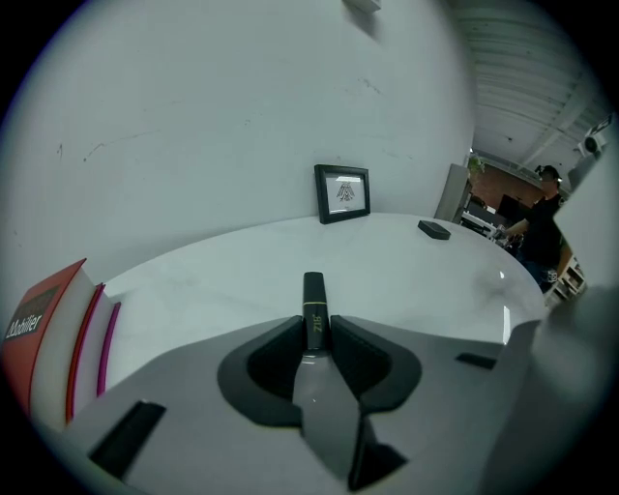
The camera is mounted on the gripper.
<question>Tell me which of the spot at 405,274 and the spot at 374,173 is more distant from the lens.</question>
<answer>Given the spot at 405,274 and the spot at 374,173, the farther one from the lens is the spot at 374,173.</answer>
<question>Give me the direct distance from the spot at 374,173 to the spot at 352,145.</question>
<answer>A string stretched from the spot at 374,173 to the spot at 352,145 would measure 11.6 cm.</answer>
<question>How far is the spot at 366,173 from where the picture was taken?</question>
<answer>The distance between the lens and the spot at 366,173 is 32.2 cm.</answer>
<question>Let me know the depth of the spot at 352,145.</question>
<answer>From where the picture was taken, the spot at 352,145 is about 27.9 cm away.</answer>
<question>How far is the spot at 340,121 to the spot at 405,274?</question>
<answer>The real-world distance between the spot at 340,121 and the spot at 405,274 is approximately 30.6 cm.</answer>
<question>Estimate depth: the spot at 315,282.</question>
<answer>The spot at 315,282 lies at roughly 12.7 cm from the camera.</answer>
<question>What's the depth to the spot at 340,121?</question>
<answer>The camera is separated from the spot at 340,121 by 23.7 cm.</answer>
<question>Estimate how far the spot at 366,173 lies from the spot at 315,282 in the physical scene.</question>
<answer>The actual distance between the spot at 315,282 and the spot at 366,173 is close to 31.6 cm.</answer>
